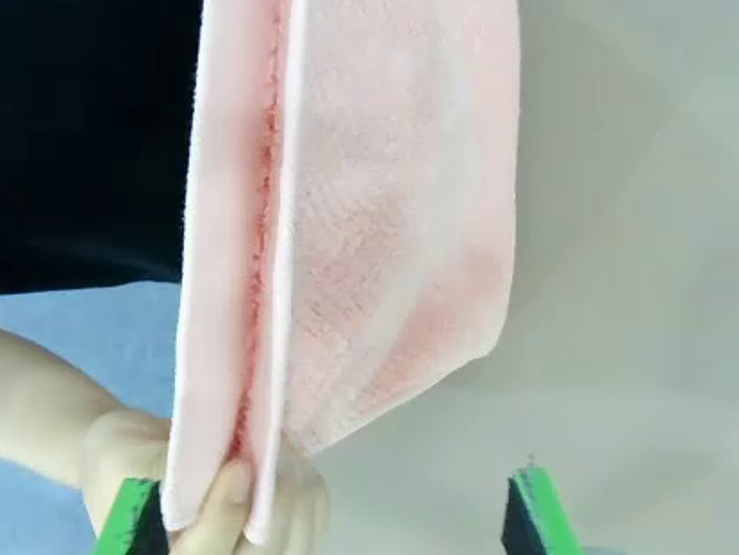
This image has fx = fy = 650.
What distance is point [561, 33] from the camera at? The camera is 57.2 centimetres from point [561, 33].
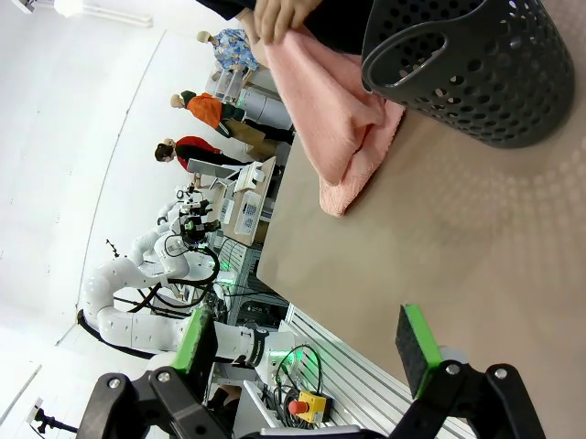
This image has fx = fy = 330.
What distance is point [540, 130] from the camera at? The camera is 29.3 centimetres from point [540, 130].
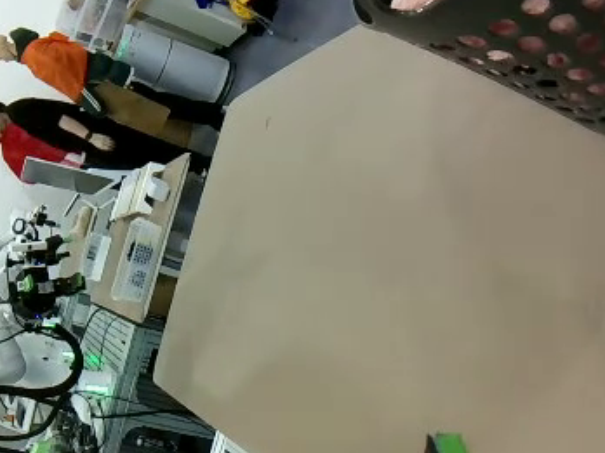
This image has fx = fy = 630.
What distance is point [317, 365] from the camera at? The camera is 68.1 centimetres from point [317, 365].
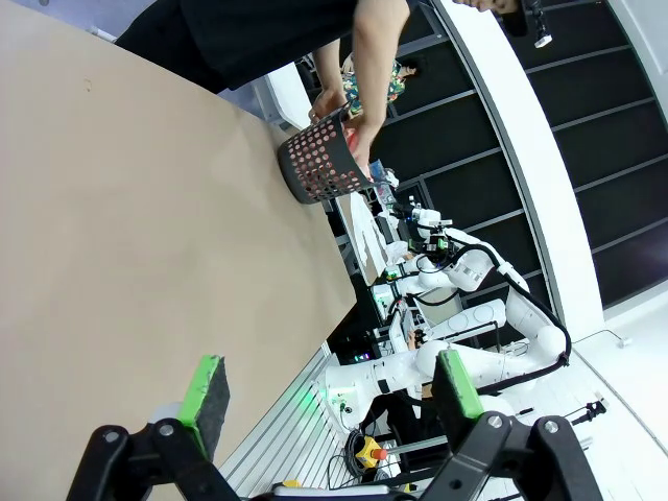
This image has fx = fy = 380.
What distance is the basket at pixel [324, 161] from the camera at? The camera is 93.4 centimetres from the basket at pixel [324, 161].
